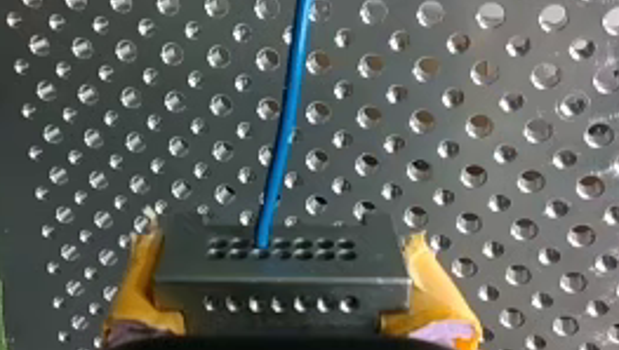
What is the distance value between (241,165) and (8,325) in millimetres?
168

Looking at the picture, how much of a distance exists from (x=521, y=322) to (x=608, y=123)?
0.09 metres

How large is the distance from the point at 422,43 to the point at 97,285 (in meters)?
0.19

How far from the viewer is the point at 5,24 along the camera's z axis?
29.2cm

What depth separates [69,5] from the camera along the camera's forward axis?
0.926 ft

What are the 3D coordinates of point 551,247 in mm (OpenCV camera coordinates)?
(92, 28, 277)

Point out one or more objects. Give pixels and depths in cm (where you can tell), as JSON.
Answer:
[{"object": "blue cable", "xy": [297, 59]}, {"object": "perforated table", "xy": [533, 95], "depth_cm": 25.5}, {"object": "grey connector", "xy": [281, 276]}]

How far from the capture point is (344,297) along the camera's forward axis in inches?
4.50

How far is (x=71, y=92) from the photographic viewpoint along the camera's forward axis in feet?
0.98

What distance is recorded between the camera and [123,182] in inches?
12.24

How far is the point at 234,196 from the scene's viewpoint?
301mm

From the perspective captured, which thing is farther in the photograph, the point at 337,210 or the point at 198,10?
the point at 337,210

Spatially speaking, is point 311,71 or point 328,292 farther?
point 311,71

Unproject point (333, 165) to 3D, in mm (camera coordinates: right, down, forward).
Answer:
(9, -4, 284)

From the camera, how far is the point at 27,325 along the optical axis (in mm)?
361

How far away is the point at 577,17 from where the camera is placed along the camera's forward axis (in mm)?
242

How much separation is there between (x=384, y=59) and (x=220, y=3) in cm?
6.7

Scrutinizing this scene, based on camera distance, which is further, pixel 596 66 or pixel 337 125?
pixel 337 125
